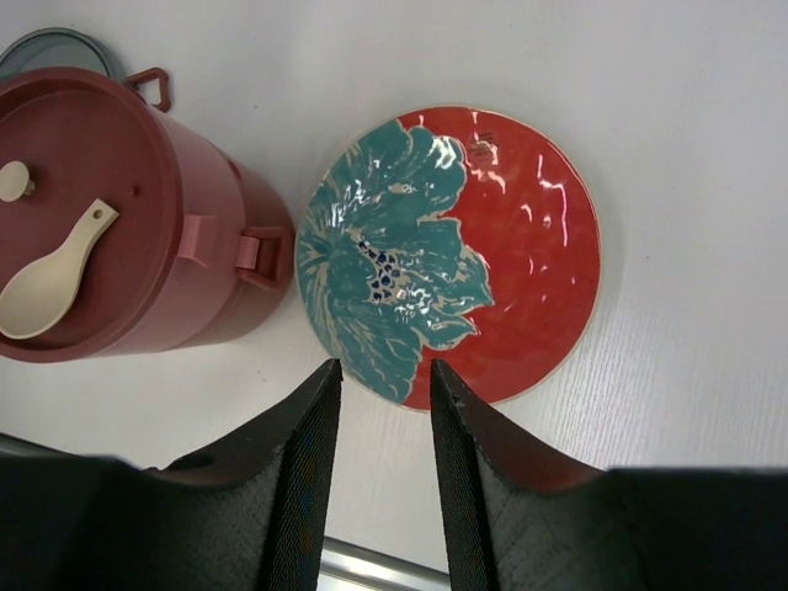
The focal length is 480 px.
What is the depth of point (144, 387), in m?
0.405
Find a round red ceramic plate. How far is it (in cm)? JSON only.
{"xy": [450, 233], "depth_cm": 35.0}
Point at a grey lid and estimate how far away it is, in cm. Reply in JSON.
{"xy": [47, 48], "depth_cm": 42.7}
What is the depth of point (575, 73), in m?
0.347
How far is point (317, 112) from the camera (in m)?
0.384
